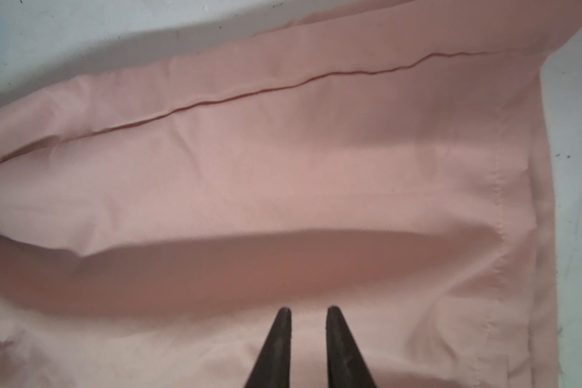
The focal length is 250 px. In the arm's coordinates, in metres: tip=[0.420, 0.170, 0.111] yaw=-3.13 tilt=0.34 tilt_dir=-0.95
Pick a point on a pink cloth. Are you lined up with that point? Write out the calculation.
Pink cloth: pixel (318, 164)
Where the gripper would land: (329, 233)
Offset right in the image ≈ -0.007 m
Offset up in the image ≈ 0.045 m
Image right, in the arm's axes = (cos(yaw), sin(yaw)) = (cos(-3.13), sin(-3.13)) = (-1.000, -0.012)
Image up, in the arm's axes = (-sin(yaw), cos(yaw)) = (0.012, -1.000)
Move = offset right · image right + offset up · image up = -0.007 · (-1.000, -0.012) + 0.045 · (0.012, -1.000) = (0.008, -0.045) m
Target = tip + move = (0.420, 0.170) + (0.008, -0.045) = (0.428, 0.125) m
Distance to move = √(0.008² + (-0.045)²) = 0.046 m
Lined up (within 0.02 m)? 0.046 ≥ 0.02, so no
